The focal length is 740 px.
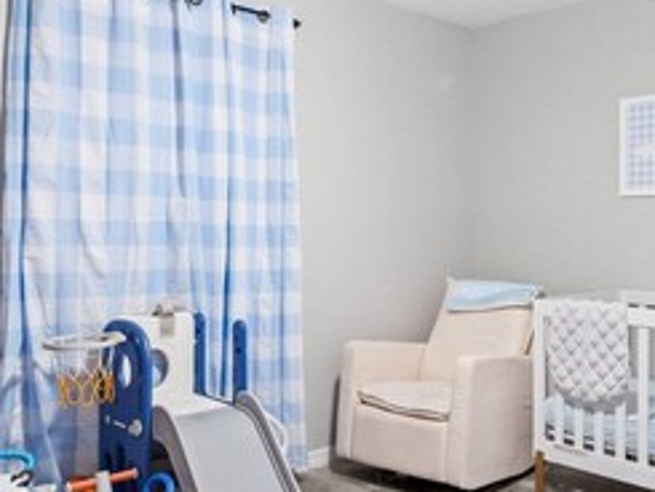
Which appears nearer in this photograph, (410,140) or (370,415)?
(370,415)

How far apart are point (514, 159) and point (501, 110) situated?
12.1 inches

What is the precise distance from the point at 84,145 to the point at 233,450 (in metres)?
1.33

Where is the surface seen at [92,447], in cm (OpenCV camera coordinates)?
(-90, 80, 309)

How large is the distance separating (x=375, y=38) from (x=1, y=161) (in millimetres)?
1964

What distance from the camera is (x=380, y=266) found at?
404cm

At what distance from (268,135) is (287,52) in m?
0.41

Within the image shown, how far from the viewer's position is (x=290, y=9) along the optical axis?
367 cm

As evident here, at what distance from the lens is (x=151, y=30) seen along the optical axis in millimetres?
3243

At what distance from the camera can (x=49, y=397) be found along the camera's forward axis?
2984 mm

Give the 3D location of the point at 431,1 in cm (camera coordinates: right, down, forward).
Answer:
(59, -131, 394)

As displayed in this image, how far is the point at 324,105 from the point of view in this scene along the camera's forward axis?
382 cm

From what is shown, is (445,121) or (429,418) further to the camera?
(445,121)

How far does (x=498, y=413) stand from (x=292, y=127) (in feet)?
5.41

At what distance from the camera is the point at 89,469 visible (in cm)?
310

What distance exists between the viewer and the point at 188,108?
10.8ft

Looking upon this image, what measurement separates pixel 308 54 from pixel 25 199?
1523 millimetres

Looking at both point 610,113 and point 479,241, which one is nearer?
point 610,113

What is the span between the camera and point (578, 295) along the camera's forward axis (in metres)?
3.78

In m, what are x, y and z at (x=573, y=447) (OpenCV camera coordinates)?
(1.07, 0.87, 3.04)

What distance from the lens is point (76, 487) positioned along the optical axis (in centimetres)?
272
